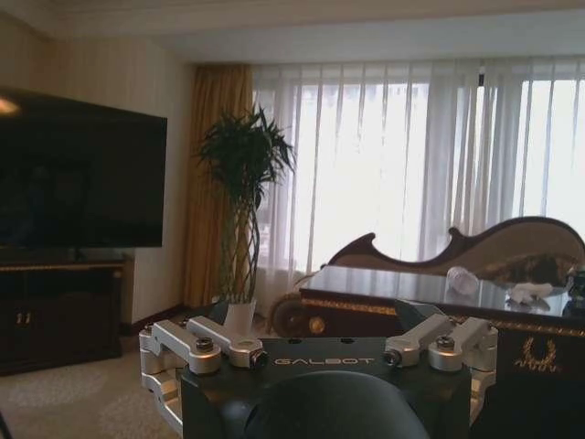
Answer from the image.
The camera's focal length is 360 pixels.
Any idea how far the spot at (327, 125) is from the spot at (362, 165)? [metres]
0.47
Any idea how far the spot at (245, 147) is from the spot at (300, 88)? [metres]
1.13
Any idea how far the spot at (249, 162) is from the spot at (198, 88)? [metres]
1.23
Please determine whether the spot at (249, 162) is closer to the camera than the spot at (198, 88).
yes
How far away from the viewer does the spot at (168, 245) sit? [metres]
3.07
